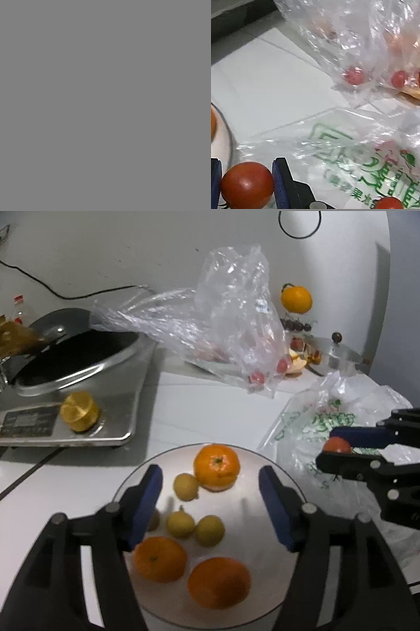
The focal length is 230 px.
The straight-line distance between the red tomato at 248,187 and the plate at 226,144 is 88 mm.
Given the plate at 226,144 and the red tomato at 248,187, the farther one from the lens is the plate.
The actual distance between the spot at 319,54 and the printed plastic bag at 370,159 is close to 182 mm.
Comparing the spot at 230,77 and the printed plastic bag at 370,159, the smaller distance from the camera belongs to the printed plastic bag at 370,159.
The range from the camera to the spot at 328,107 is 288 mm.
